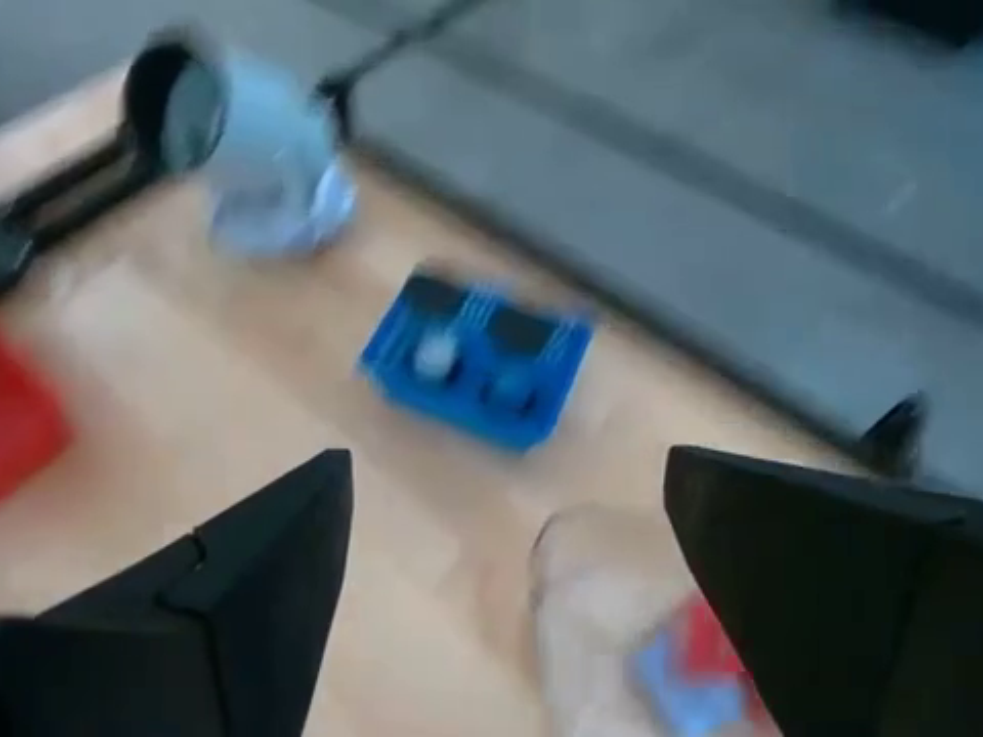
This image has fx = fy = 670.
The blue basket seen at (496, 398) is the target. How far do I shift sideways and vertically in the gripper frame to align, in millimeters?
20mm right / 155mm down
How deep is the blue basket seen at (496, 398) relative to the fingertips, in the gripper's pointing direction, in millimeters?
approximately 394mm
